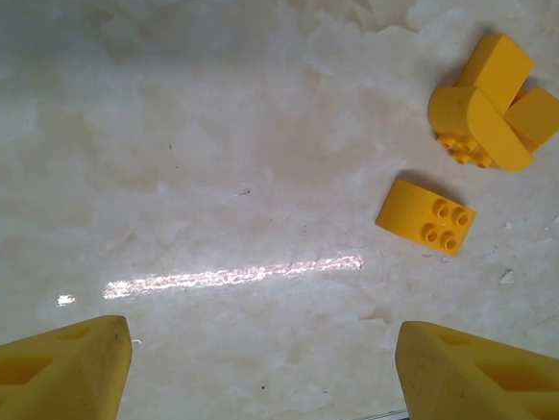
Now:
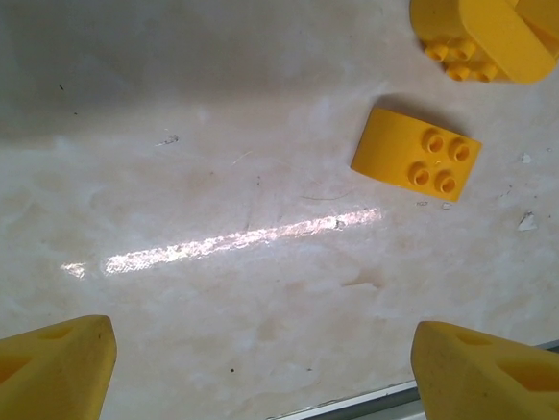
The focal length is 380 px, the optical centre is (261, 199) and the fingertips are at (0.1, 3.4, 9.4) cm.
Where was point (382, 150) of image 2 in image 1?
[402, 212]
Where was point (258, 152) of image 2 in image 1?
[307, 206]
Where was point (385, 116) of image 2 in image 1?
[404, 186]
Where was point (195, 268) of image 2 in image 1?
[246, 296]
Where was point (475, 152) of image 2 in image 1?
[472, 219]
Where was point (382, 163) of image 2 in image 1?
[400, 222]
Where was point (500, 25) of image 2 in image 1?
[494, 130]
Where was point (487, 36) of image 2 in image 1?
[485, 136]
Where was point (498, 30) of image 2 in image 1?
[492, 133]
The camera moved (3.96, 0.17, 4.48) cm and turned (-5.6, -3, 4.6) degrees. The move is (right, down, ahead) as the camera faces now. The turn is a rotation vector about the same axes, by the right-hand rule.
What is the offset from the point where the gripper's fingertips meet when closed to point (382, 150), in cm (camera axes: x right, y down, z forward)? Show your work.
Match in image 1: (402, 212)
Lens distortion: small
With the camera's turn undone = (402, 212) rotated by (5.6, 3, -4.6) degrees = (425, 162)
Disparity in x = 425 - 382 = 43 px
Pixels from centre = 425 - 261 = 164 px
Depth = (focal length × move right - pixels from centre × move ahead) / disparity = (380 × 3.96 - 164 × 4.48) / 43 = (1504.8 - 734.72) / 43 = 770.08 / 43 = 17.9 cm
Right of the camera = (x - centre x) × depth / focal length = (382 - 261) × 17.9 / 380 = 5.7 cm
Down from the camera = (y - centre y) × depth / focal length = (150 - 199) × 17.9 / 380 = -2.3 cm
Offset = (right, down, depth) - fingertips = (5.7, -2.3, 17.9) - (0.1, 3.4, 9.4) = (5.6, -5.7, 8.5) cm
Between the fingers? no
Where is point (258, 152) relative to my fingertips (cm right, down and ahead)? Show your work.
Match in image 1: (307, 206)
Lens distortion: small
With the camera's turn undone = (307, 206) rotated by (5.6, 3, -4.6) degrees = (326, 164)
Disparity in x = 326 - 258 = 68 px
Pixels from centre = 326 - 261 = 65 px
Depth = (focal length × move right - pixels from centre × move ahead) / disparity = (380 × 3.96 - 65 × 4.48) / 68 = (1504.8 - 291.2) / 68 = 1213.6 / 68 = 17.8 cm
Right of the camera = (x - centre x) × depth / focal length = (258 - 261) × 17.8 / 380 = -0.1 cm
Down from the camera = (y - centre y) × depth / focal length = (152 - 199) × 17.8 / 380 = -2.2 cm
Offset = (right, down, depth) - fingertips = (-0.1, -2.2, 17.8) - (0.1, 3.4, 9.4) = (-0.2, -5.6, 8.4) cm
Between the fingers? no
